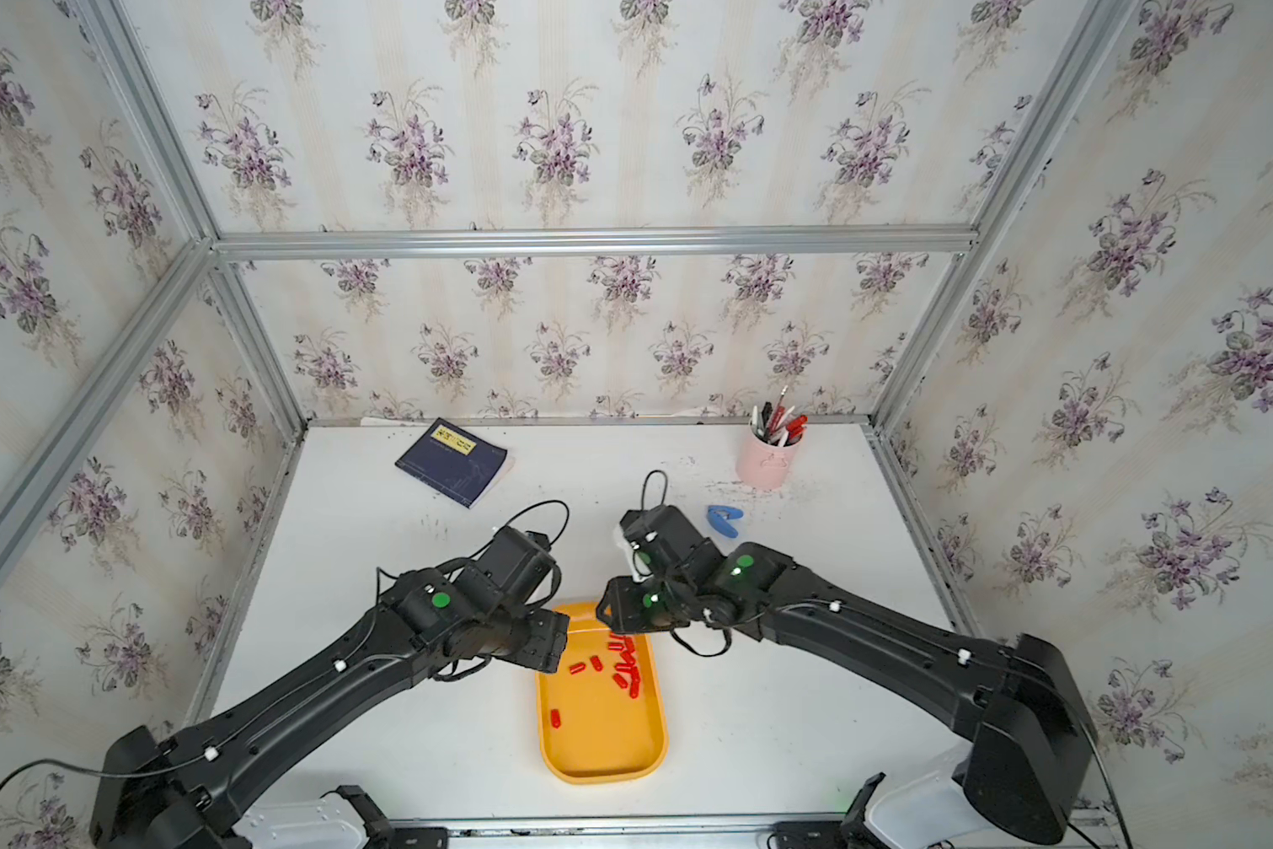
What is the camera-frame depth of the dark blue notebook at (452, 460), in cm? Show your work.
Edges: (436, 489), (469, 431)
Actual span ≈ 12.8 cm
Span in pixels = √((469 - 436)² + (489 - 431)²) = 67 px
Focal length ≈ 620 px
Depth = focal length · actual span / span in pixels = 620 · 12.8 / 67 = 118.4 cm
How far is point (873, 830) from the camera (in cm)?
63.3
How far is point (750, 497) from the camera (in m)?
1.108
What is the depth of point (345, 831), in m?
0.608
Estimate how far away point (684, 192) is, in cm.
93.9
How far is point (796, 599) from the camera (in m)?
0.538
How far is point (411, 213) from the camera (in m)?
0.953
